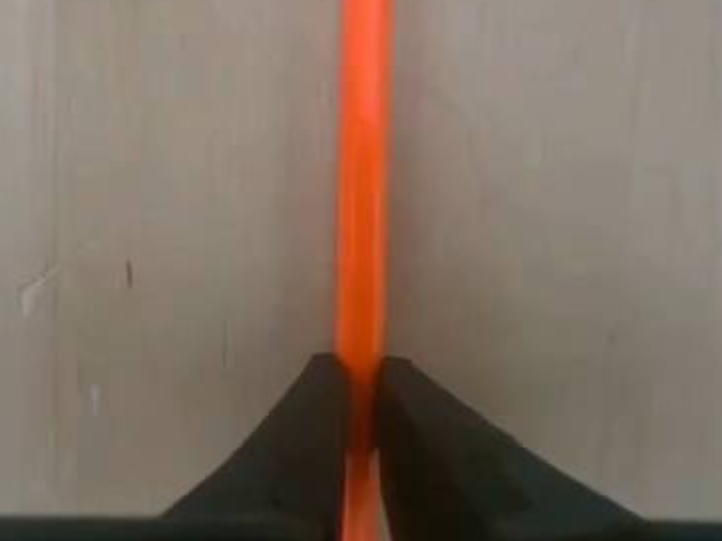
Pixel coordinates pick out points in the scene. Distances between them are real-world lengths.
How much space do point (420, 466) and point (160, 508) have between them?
0.04 meters

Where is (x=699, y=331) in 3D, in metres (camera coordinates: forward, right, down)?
(0.093, 0.046, 0.008)

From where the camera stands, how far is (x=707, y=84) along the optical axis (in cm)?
8.8

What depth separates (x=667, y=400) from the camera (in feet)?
0.31

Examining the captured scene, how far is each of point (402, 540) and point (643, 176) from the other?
0.194 ft

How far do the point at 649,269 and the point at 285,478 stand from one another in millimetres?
57

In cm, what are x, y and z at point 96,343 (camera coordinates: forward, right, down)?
(8.6, -3.7, 1.0)

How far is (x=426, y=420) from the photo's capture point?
8.1 centimetres

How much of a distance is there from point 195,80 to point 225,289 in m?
0.03

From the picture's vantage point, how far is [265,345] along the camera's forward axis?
88 mm

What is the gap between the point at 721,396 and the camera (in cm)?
9.4

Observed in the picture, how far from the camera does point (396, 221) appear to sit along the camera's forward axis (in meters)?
0.09

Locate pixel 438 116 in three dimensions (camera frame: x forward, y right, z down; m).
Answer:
(0.086, 0.010, -0.020)

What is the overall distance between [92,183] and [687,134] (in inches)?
3.09

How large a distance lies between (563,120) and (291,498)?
59mm

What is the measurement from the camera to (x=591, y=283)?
0.09 m

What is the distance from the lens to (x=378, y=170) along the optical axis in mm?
87

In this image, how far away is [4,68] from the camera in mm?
83
